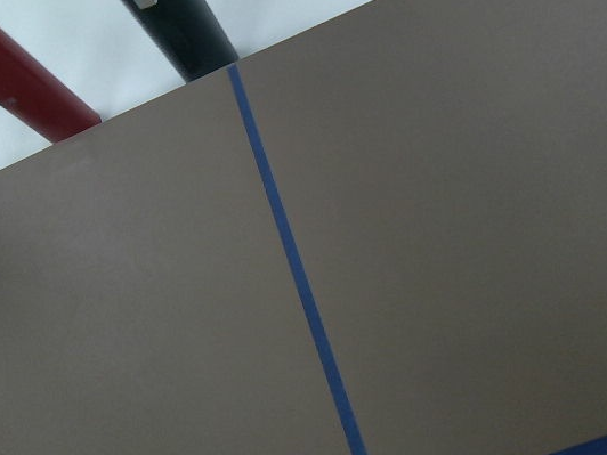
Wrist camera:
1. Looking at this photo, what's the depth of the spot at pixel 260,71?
It's about 487 millimeters away.
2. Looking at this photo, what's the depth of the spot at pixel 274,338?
It's about 391 millimeters away.
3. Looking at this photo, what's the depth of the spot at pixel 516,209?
It's about 378 millimeters away.
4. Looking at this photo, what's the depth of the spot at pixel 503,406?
It's about 334 millimeters away.
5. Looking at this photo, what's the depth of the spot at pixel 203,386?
It's about 392 millimeters away.
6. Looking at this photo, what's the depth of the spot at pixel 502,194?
It's about 385 millimeters away.
